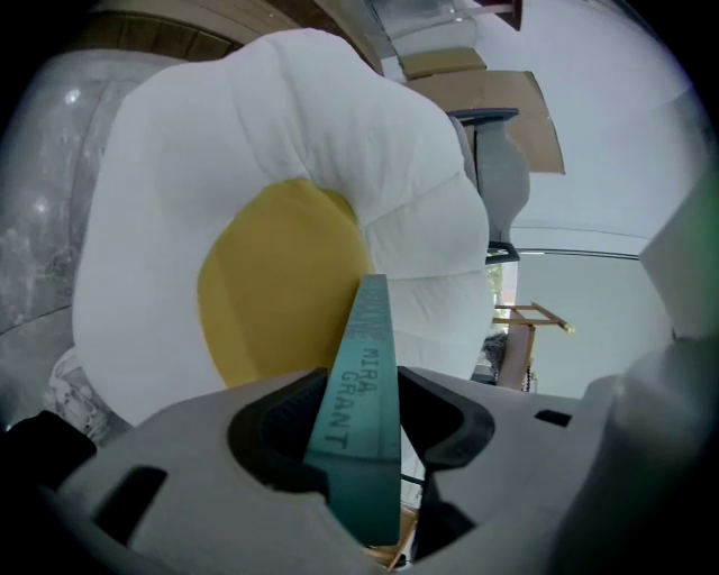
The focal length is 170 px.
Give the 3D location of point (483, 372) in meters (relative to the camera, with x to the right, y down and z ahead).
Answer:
(0.813, 0.572, 0.898)

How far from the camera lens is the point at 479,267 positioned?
15.24 inches

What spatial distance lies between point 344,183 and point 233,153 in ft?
0.497

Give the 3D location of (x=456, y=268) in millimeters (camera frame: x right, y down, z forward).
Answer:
(237, -41, 383)

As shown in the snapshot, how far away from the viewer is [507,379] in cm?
57.7

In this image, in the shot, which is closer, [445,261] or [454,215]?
[454,215]

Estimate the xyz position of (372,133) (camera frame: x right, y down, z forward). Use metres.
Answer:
(0.017, -0.209, 0.185)

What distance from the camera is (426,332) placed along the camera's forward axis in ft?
1.376

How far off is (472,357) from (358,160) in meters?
0.580

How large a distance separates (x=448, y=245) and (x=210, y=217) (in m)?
0.431

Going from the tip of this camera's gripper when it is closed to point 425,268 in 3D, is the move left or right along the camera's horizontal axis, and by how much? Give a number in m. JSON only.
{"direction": "right", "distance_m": 0.147}

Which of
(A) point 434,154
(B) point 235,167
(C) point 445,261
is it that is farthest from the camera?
(C) point 445,261

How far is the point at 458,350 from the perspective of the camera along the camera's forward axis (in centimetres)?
42.4

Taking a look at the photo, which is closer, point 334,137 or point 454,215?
point 334,137

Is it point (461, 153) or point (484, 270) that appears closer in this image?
point (461, 153)

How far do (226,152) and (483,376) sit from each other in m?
1.425

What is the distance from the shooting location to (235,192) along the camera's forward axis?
0.161m

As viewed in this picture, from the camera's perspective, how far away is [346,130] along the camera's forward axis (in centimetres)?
16.6

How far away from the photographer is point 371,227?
0.341 meters

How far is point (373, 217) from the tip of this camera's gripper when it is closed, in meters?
0.284

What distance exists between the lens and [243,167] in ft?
0.489

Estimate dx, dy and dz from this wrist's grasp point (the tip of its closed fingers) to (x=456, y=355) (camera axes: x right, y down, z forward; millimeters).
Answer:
(267, 146, 314)

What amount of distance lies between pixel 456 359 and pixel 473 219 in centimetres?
37.8

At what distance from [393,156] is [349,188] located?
87 mm

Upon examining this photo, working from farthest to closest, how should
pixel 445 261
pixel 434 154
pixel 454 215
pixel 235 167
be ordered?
pixel 445 261
pixel 454 215
pixel 434 154
pixel 235 167

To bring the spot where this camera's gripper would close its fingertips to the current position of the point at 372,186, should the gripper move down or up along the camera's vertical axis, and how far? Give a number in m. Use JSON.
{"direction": "up", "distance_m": 0.216}

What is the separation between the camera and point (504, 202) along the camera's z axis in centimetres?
57.5
